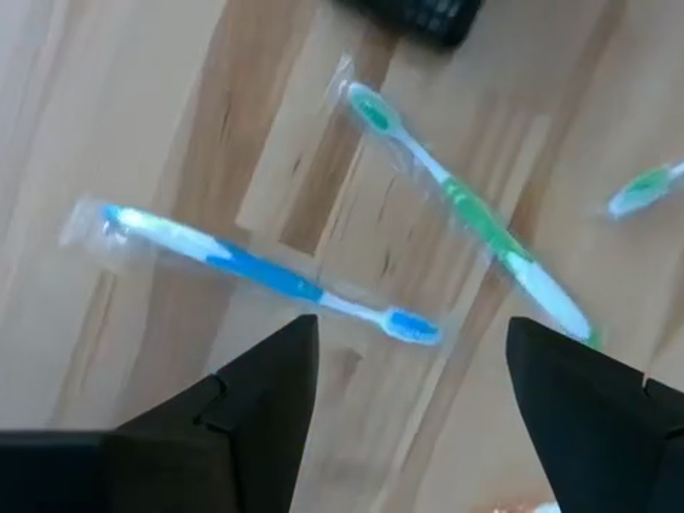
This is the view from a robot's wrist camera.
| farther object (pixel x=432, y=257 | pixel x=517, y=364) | pixel x=432, y=257 |
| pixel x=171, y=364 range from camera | 25.0 centimetres |
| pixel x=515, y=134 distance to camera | 23.6 centimetres |
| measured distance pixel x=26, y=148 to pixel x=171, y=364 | 13.1 centimetres |
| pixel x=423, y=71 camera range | 23.4 centimetres |
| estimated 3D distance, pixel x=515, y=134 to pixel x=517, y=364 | 17.4 centimetres |
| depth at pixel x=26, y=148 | 24.1 centimetres |
